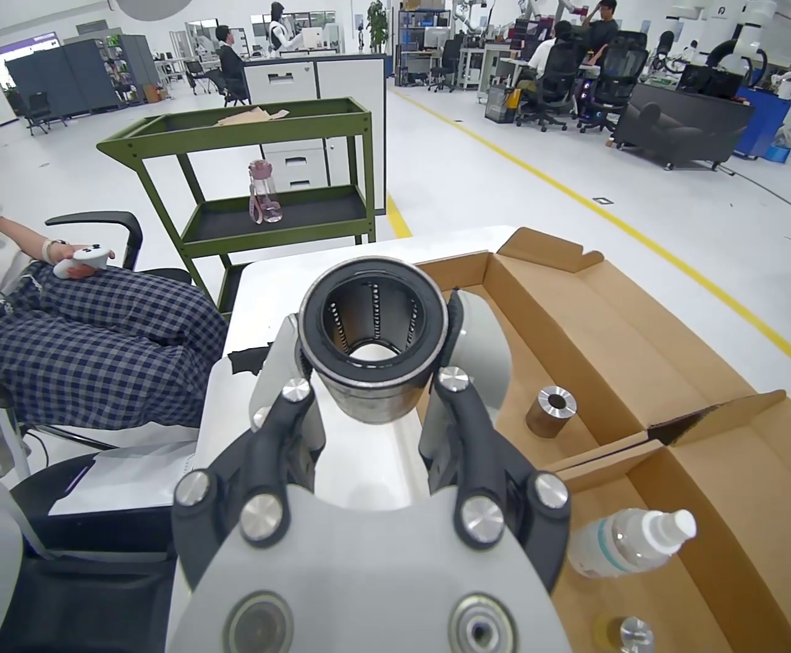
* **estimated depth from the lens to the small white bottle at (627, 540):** 7.1 in
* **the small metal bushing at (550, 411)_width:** 1.5 in
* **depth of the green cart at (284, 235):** 38.1 in
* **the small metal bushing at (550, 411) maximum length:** 2.4 in
